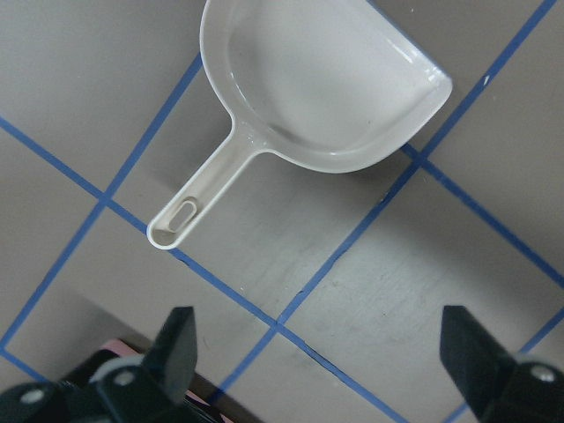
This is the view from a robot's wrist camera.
Is the dustpan handle positioned less than 50 centimeters from the arm's fingertips?
Yes.
